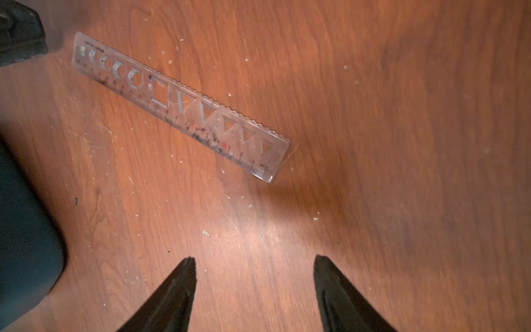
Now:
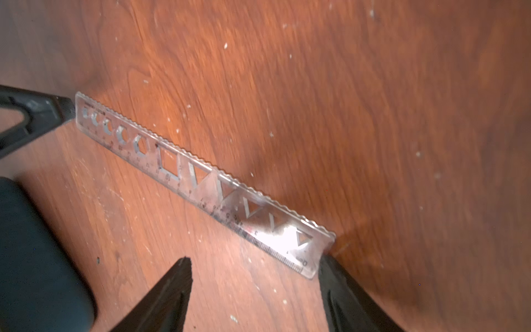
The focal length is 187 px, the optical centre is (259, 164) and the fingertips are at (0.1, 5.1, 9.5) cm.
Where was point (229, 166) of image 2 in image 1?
[212, 90]
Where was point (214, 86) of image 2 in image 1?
[204, 22]
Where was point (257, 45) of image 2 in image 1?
out of view
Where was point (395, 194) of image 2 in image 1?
[331, 99]
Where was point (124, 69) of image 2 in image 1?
[126, 9]
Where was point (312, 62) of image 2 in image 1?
[278, 1]
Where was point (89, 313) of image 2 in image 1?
[59, 262]
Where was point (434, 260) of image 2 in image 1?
[355, 148]
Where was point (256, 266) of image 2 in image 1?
[228, 176]
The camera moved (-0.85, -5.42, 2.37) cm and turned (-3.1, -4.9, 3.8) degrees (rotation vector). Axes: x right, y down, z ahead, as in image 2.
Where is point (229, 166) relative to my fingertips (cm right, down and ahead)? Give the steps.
Match in image 1: (212, 90)
Lens distortion: small, but non-square pixels can throw off triangulation
Depth by eye ~ 10.4 cm
Right of the camera = (x - centre x) * depth / focal length = (229 - 259) * 10.4 / 187 = -1.7 cm
Down from the camera = (y - centre y) * depth / focal length = (166 - 164) * 10.4 / 187 = 0.1 cm
From the fingertips = (right, down, depth) - fingertips = (-1.7, 0.1, 10.4) - (0.1, 5.1, 9.5) = (-1.8, -5.0, 0.9) cm
Between the fingers? no
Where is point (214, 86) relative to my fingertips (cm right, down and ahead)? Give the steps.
Match in image 1: (204, 22)
Lens distortion: small, but non-square pixels can throw off triangulation
Depth by eye ~ 9.8 cm
Right of the camera ~ -2.4 cm
Down from the camera ~ -3.9 cm
From the fingertips = (right, down, depth) - fingertips = (-2.4, -3.9, 9.8) - (0.1, 5.1, 9.5) = (-2.5, -9.0, 0.3) cm
Between the fingers? no
